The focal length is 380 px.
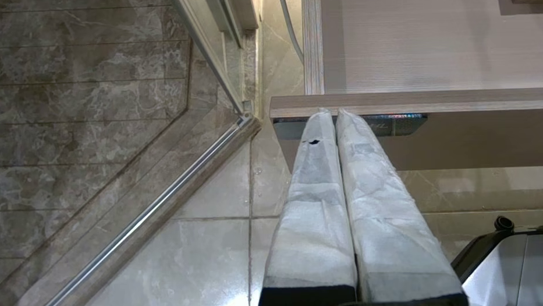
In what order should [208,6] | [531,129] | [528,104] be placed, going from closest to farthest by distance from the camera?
[528,104]
[531,129]
[208,6]

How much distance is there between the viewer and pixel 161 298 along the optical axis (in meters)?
0.621

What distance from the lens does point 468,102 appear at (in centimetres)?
21.1

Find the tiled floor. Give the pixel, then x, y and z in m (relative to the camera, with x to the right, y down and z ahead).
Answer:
(208,253), at (-0.107, 0.166, 0.632)

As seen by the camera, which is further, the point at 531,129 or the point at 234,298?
the point at 234,298

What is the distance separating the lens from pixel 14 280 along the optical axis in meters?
0.642

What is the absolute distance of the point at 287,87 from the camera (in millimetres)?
700

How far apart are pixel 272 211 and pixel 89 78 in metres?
0.416

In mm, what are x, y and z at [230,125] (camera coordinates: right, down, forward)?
(-73, -46, 648)

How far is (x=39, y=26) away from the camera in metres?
0.746

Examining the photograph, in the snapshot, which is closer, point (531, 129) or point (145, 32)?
point (531, 129)

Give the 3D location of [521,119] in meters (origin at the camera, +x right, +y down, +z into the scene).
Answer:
(0.157, -0.021, 0.225)

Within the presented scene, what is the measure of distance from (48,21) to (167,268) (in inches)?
20.90

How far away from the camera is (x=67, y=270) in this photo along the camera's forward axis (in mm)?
619

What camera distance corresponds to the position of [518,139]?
0.855ft

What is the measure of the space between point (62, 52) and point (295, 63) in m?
0.441

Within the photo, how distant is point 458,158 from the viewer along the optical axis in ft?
0.995

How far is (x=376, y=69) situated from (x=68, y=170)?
0.542 metres
